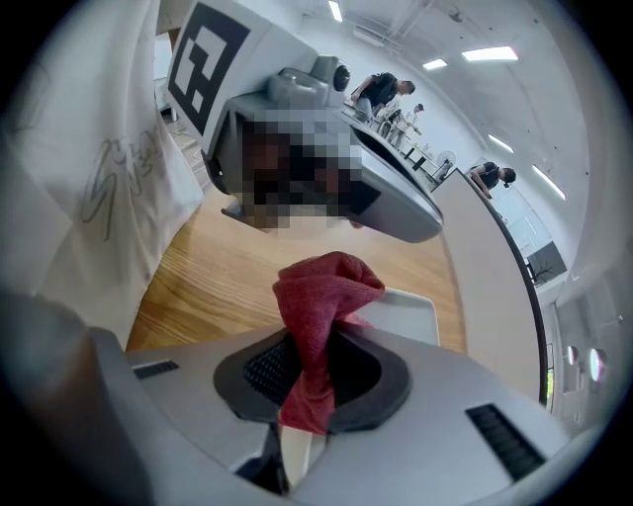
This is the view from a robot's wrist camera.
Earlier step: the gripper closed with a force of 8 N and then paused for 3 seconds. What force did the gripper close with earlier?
8 N
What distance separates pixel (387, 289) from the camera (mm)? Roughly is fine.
175
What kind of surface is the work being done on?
A light wooden tabletop
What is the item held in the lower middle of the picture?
A red cloth
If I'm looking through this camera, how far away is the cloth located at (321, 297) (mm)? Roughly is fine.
68
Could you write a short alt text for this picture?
A fisheye view of a gripper holding a piece of fabric above a table, with people in the background.
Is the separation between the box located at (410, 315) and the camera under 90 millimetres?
No.
